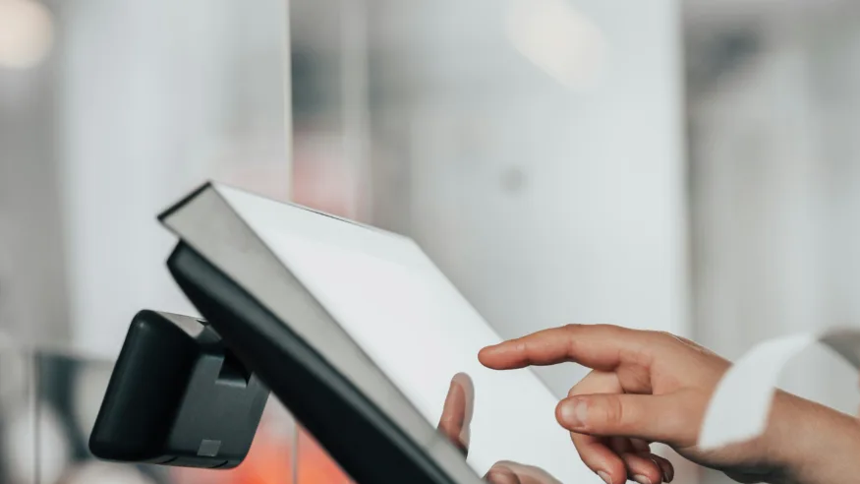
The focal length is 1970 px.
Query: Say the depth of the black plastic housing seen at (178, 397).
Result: ~98.1 cm
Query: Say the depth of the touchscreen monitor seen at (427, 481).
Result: ~81.0 cm
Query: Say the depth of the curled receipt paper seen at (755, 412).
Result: ~82.2 cm
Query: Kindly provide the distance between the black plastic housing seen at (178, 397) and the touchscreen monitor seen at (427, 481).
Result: ~22.5 cm
